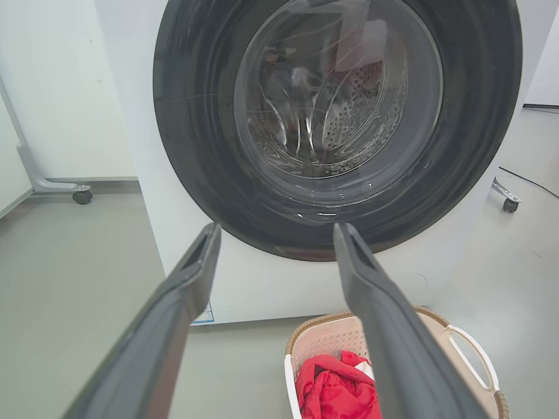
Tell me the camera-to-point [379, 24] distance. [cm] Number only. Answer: 36.5
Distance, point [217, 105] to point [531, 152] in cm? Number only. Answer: 210.7
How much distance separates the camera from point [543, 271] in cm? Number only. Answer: 81.3
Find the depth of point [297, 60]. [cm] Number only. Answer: 39.6
